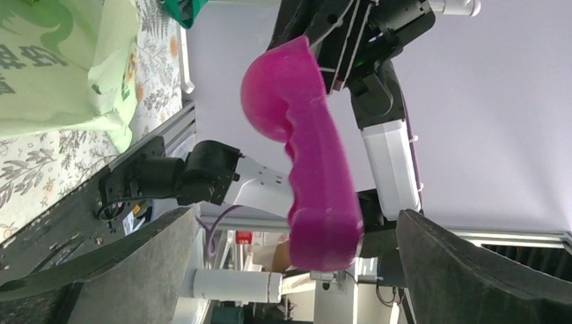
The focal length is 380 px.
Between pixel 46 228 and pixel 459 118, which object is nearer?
pixel 46 228

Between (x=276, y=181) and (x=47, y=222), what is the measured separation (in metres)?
0.292

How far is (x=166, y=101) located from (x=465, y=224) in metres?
0.735

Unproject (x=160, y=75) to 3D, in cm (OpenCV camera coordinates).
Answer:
(-21.5, -14.9, 65.8)

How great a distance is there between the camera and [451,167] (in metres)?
0.849

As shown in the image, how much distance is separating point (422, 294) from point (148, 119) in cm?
57.7

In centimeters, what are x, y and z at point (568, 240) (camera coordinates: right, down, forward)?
(66.3, 18.5, 85.2)

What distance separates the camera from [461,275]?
87 millimetres

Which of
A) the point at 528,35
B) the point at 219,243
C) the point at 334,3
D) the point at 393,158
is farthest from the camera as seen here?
the point at 219,243

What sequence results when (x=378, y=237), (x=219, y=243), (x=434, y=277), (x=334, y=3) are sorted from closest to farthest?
(x=434, y=277) < (x=334, y=3) < (x=378, y=237) < (x=219, y=243)

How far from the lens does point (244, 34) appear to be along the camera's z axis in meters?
0.797

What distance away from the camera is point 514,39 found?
0.733 m

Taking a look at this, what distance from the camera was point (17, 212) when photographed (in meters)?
0.344

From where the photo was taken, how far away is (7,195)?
0.333 metres

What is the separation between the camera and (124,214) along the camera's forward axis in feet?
1.734

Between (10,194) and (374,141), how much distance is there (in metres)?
0.382

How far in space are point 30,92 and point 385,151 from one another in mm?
380

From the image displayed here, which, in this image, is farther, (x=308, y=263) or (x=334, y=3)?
(x=334, y=3)

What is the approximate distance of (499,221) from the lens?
2.917ft

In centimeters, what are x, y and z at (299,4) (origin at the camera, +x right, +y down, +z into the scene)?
(1.1, -12.4, 29.7)

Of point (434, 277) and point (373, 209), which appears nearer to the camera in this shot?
point (434, 277)

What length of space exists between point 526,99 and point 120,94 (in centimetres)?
80.8

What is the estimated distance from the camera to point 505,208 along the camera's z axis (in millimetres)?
875
